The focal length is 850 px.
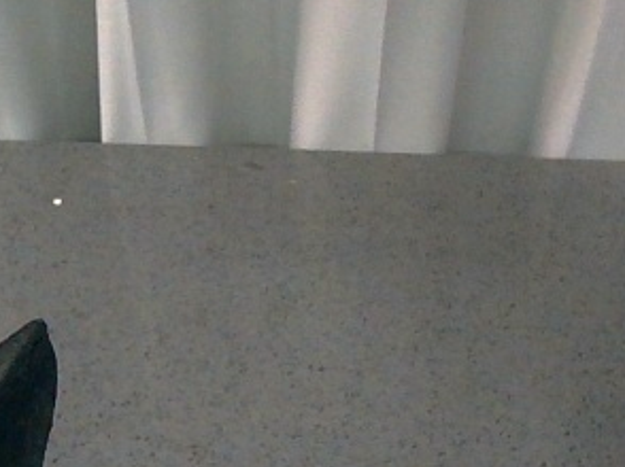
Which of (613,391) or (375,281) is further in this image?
(375,281)

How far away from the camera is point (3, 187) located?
609 mm

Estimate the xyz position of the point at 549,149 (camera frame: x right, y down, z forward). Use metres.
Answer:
(0.189, -0.067, 0.670)

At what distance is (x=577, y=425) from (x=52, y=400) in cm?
38.8

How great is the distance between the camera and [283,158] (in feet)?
2.148

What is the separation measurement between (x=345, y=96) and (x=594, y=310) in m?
0.237

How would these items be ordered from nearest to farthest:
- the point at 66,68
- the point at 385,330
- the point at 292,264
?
the point at 385,330 < the point at 292,264 < the point at 66,68

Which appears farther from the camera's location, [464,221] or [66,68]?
[66,68]

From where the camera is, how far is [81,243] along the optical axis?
55.8 cm

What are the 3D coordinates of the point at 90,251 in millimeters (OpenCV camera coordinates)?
(-143, 11, 552)

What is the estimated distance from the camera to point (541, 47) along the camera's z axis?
0.632 metres

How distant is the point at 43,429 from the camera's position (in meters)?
0.099

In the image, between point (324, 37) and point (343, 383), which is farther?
point (324, 37)

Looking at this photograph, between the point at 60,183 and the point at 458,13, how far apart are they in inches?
12.17

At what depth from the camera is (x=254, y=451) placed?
42.5 centimetres

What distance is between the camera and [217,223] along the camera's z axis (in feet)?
1.906

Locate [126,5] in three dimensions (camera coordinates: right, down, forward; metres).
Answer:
(-0.128, -0.157, 0.575)

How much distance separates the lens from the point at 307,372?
0.468 m

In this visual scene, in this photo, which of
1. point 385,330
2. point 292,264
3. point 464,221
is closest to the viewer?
point 385,330

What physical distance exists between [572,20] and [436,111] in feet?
0.388

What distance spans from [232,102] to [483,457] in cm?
34.8

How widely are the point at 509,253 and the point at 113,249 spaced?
10.18 inches

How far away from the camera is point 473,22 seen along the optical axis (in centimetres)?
60.9
